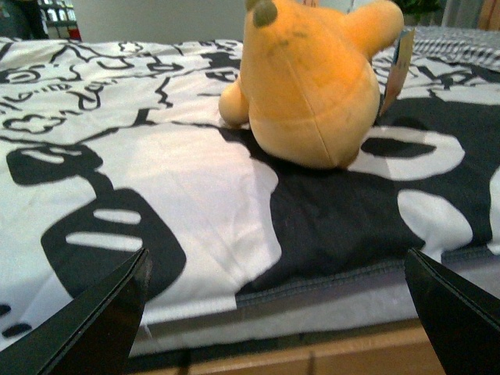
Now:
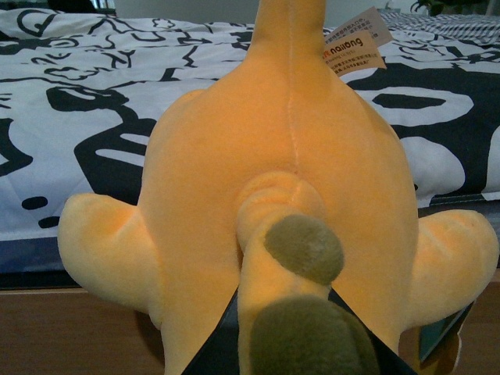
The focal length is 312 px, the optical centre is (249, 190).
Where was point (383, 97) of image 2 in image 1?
[372, 143]
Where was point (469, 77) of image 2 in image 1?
[451, 112]
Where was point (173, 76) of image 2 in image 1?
[148, 118]
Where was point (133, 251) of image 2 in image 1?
out of view
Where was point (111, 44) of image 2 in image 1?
[76, 75]
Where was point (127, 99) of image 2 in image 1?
[101, 161]
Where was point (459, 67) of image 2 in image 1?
[436, 96]
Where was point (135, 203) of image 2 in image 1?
hidden
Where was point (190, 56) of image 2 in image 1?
[163, 89]
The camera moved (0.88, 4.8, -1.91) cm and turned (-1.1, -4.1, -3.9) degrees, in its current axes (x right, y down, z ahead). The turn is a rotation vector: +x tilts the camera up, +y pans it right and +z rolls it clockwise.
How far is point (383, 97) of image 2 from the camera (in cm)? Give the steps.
In image 1: (372, 143)
Lens distortion: small
With the camera's turn undone = (372, 143) rotated by (1.1, 4.1, 3.9) degrees = (402, 145)
Shift in y = 145 - 97 = 48 px
Pixels from centre = 145 - 190 = -45 px
Depth = (focal length * move down - pixels from centre * move ahead) / shift = (312 * 4.8 - (-45) * (-1.91)) / 48 = (1497.6 - 85.95) / 48 = 1411.65 / 48 = 29.4 cm
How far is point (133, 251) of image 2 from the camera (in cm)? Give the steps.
In image 1: out of view, so can't triangulate
Depth: about 11.8 cm
